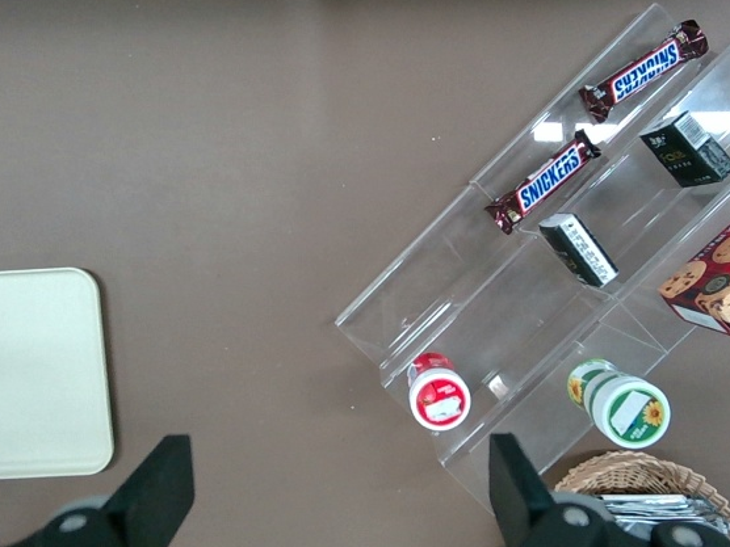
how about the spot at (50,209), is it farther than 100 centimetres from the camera no
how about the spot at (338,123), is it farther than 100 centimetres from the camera no
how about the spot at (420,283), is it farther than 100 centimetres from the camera no
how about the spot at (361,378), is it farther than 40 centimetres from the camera yes
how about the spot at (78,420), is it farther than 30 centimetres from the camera yes
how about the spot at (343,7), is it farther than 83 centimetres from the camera no
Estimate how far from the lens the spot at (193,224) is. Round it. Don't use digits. sixty-two centimetres
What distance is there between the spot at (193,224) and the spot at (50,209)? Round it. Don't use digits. sixteen centimetres
